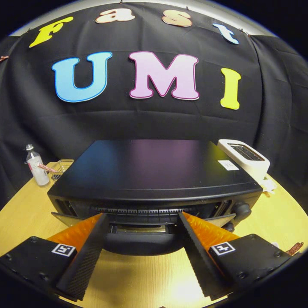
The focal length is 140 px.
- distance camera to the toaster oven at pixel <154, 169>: 8.2 in.
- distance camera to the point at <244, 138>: 32.3 in.
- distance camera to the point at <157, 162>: 9.1 in.
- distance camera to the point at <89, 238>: 3.2 in.
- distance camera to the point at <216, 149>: 11.9 in.
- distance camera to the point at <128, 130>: 26.8 in.
